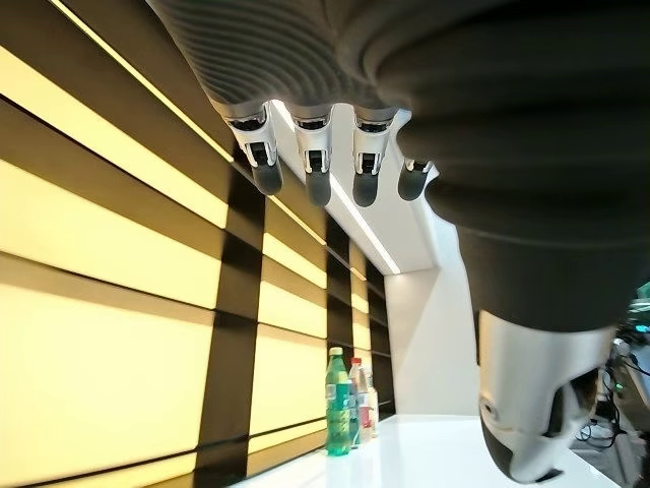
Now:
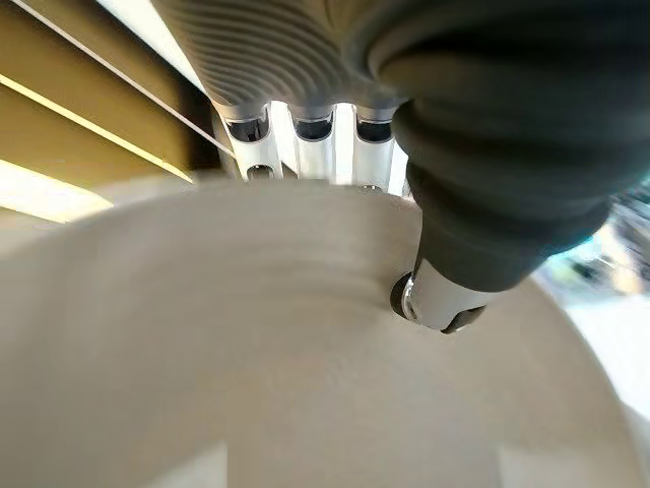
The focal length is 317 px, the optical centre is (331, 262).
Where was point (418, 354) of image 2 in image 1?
out of view
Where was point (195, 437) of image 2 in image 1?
out of view
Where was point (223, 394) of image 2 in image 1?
out of view
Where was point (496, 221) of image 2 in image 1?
on the gripper
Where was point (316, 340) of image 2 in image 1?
out of view
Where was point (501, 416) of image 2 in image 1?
out of view
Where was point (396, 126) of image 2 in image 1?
on the gripper
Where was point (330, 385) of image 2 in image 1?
out of view
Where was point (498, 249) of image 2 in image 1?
on the gripper
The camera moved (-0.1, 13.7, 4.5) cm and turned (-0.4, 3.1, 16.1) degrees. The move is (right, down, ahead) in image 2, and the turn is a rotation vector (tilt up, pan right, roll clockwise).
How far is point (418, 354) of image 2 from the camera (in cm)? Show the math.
In image 1: out of view, so can't triangulate
Depth ~ 13.1 cm
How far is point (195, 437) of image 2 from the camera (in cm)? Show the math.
In image 1: out of view, so can't triangulate
Depth ~ 10.6 cm
